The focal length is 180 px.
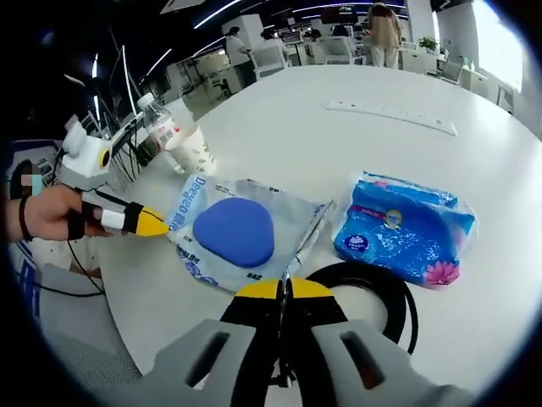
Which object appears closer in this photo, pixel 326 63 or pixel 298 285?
pixel 298 285

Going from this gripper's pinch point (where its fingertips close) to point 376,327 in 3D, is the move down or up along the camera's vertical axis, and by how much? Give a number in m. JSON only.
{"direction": "down", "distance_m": 0.048}

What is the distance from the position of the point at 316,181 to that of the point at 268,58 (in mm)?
2335

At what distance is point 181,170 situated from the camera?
0.319 meters

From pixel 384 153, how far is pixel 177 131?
0.350m

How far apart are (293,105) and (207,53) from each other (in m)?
4.876

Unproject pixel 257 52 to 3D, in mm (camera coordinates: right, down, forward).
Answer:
(-281, -1843, 1695)

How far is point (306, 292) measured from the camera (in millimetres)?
84

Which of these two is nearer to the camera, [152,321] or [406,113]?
[152,321]

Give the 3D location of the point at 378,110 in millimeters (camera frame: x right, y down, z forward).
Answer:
(204, -181, 297)

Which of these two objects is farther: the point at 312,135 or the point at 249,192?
the point at 312,135

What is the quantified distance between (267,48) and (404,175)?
7.713ft

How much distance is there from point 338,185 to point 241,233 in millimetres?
123

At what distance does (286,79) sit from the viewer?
62.5cm

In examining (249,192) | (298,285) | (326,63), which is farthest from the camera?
(326,63)

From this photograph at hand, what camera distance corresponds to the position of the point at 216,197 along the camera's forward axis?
9.12 inches

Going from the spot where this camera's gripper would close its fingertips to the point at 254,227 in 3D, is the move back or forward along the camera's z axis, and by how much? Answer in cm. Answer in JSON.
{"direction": "forward", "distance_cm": 5.7}

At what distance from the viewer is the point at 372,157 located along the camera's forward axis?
0.717ft

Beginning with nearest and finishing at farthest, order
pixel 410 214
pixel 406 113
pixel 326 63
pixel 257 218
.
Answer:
pixel 410 214 < pixel 257 218 < pixel 406 113 < pixel 326 63

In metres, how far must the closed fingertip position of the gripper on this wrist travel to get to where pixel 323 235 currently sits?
0.056

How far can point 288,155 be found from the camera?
0.868 feet

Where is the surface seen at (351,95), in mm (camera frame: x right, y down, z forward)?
(182, -261, 375)

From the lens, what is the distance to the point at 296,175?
23.2cm

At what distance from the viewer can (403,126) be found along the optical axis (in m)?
0.248

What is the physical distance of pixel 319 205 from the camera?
0.184 meters

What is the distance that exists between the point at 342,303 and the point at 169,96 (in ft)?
10.329

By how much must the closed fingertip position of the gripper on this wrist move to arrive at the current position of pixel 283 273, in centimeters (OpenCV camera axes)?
(-0.8, 1.3, 2.4)
